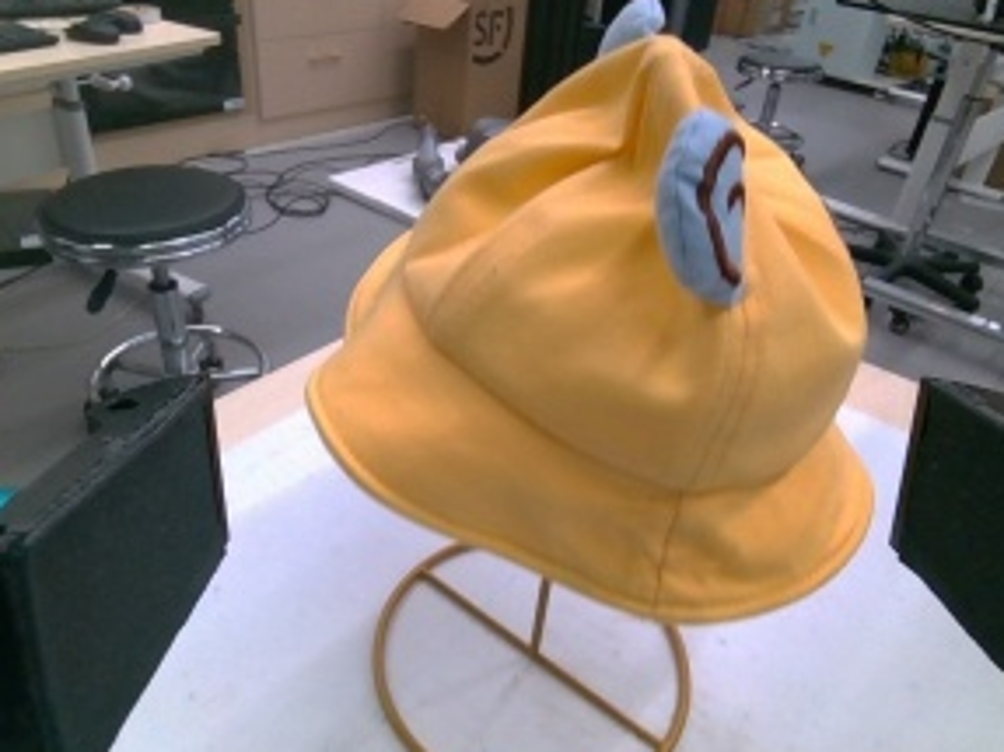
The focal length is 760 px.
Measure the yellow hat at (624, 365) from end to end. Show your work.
True size ~ 17.5 cm
Edges: (444, 185), (830, 571)
Apparent size = sqrt((830 - 444)**2 + (571 - 185)**2) = 546 px
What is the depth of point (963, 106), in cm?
203.2
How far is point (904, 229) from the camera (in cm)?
253.9
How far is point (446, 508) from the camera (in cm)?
21.9
